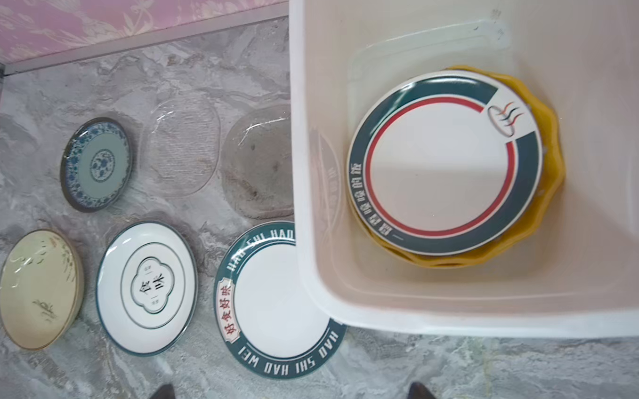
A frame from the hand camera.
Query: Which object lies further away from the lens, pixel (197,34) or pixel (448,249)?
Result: pixel (197,34)
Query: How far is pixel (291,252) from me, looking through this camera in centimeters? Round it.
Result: 41
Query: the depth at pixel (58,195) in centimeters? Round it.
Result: 52
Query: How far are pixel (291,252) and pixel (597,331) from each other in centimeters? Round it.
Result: 29
